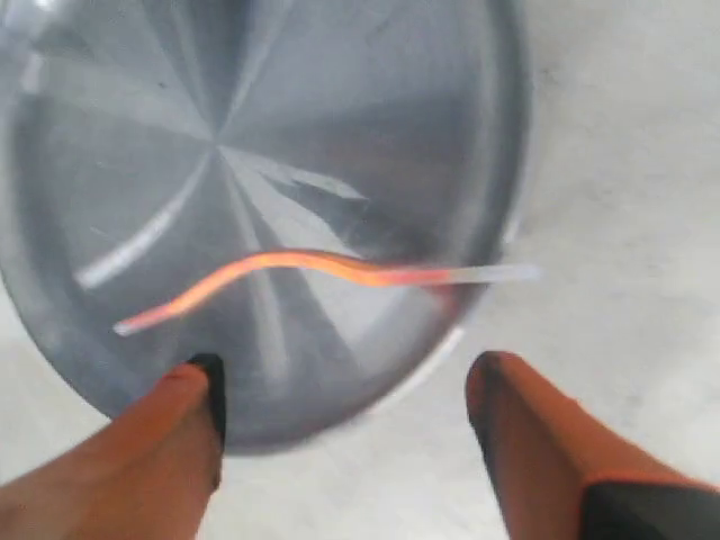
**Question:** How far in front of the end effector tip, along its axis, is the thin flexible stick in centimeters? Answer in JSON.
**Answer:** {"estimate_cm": 9.2}

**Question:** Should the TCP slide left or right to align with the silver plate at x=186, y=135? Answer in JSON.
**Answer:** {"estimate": "left"}

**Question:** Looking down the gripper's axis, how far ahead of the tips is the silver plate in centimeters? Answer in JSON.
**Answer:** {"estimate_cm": 14.5}

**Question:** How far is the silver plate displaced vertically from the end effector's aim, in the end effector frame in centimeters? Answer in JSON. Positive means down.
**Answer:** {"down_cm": -3.3}

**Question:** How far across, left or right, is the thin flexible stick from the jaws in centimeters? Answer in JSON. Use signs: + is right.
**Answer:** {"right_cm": 0.5}

